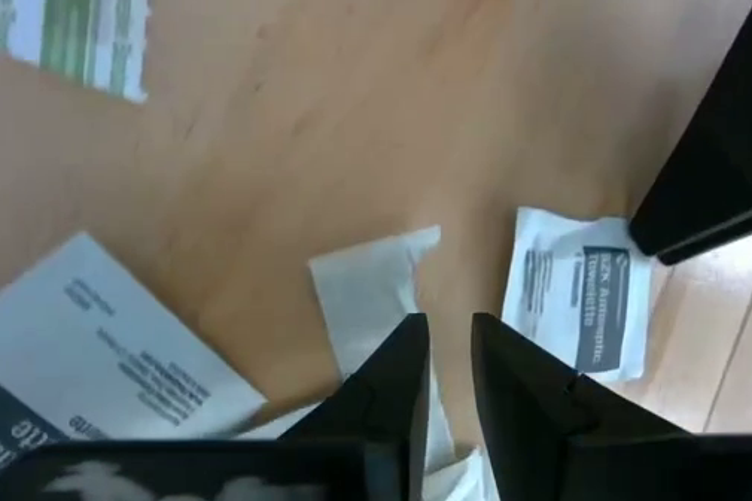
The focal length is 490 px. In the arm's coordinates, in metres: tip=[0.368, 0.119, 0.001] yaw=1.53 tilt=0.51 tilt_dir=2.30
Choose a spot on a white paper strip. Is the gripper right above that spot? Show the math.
White paper strip: pixel (373, 282)
Going straight down, the gripper lands at: (439, 331)
Gap right in the image ≈ -0.018 m
Gap up in the image ≈ 0.012 m
Image right, in the arm's axes = (cos(yaw), sin(yaw)) = (cos(1.53), sin(1.53)) = (0.041, 0.999)
Image up, in the arm's axes = (-sin(yaw), cos(yaw)) = (-0.999, 0.041)
Move = gap right × image right + gap up × image up = -0.018 × (0.041, 0.999) + 0.012 × (-0.999, 0.041) = (-0.013, -0.017) m
Target = tip + move = (0.368, 0.119) + (-0.013, -0.017) = (0.355, 0.102) m
Length of the move = √((-0.013)² + (-0.017)²) = 0.021 m
Lined up (within 0.02 m)? 0.021 ≥ 0.02, so no
